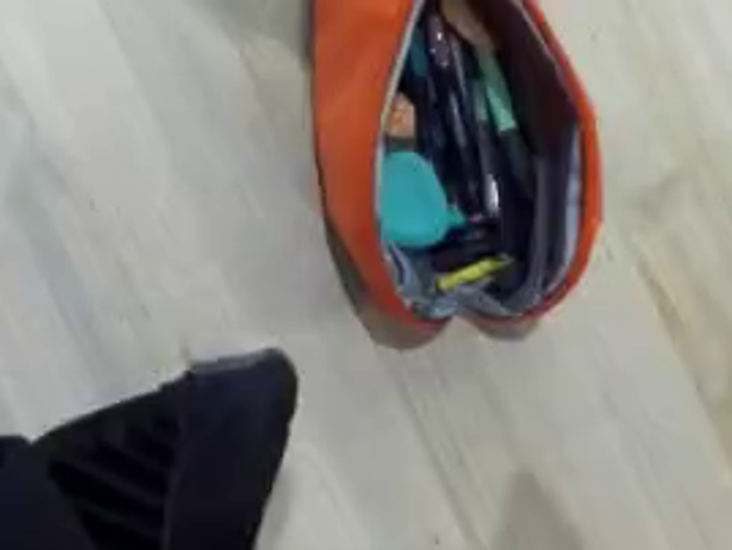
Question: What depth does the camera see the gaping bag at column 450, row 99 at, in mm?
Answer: About 443 mm.

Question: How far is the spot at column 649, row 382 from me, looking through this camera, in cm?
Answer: The camera is 47.4 cm from the spot at column 649, row 382.

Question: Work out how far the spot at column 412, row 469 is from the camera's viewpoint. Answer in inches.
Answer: 17.7 in, roughly.

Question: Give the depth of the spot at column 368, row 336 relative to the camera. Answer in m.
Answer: Somewhere near 0.458 m.

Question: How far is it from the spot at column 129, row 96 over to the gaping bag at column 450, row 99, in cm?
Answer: About 14.1 cm.

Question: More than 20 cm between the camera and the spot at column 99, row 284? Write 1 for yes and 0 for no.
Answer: 1

